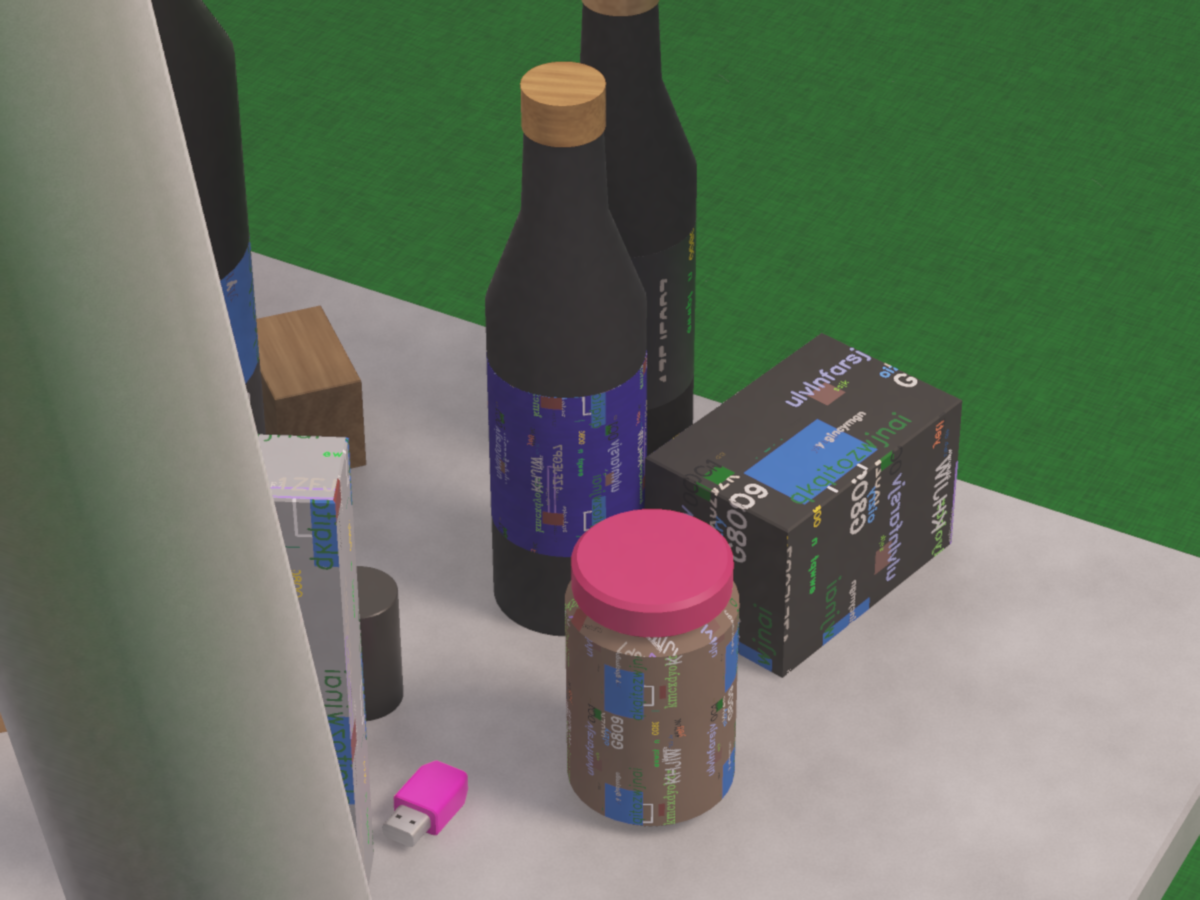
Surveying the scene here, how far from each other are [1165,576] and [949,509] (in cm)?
8.9

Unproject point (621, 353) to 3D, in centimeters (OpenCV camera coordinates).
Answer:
(0.8, -3.5, 124.0)

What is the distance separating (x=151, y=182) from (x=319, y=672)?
18.12 inches

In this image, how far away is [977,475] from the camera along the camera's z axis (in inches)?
99.61

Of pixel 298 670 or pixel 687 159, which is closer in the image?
pixel 298 670

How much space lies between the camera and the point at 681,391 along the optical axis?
1369 mm

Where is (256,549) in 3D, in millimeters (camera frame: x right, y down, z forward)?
(-77, 22, 759)

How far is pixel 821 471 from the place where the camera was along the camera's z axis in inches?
50.22

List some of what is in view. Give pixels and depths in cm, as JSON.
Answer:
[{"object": "jar", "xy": [651, 667], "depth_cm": 117.3}, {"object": "bottle", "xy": [561, 354], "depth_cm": 123.0}]

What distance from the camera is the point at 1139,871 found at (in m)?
1.208

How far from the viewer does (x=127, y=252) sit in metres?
0.679

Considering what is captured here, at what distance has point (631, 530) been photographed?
47.01 inches

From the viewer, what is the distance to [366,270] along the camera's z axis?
108.25 inches

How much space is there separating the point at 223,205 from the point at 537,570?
0.190 m

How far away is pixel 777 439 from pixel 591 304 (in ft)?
0.356

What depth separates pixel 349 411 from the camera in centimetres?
137.9

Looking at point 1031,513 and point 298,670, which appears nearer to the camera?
point 298,670

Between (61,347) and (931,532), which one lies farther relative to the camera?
(931,532)
